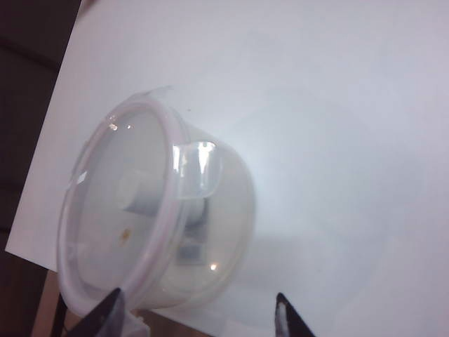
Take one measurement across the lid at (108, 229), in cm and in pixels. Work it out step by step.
Physical span ~ 15.1 cm
Endpoints: (64, 299), (180, 119)
Span in the image = sqrt((180 - 64)**2 + (299 - 119)**2) = 214 px
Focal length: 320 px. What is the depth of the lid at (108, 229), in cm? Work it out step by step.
Distance = focal length * physical span / span in the image = 320 * 15.1 / 214 = 22.6 cm
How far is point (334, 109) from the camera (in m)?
0.21
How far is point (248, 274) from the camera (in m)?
0.23
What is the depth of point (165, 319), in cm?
27.4
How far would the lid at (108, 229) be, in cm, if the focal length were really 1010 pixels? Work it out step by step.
Distance = focal length * physical span / span in the image = 1010 * 15.1 / 214 = 71.3 cm
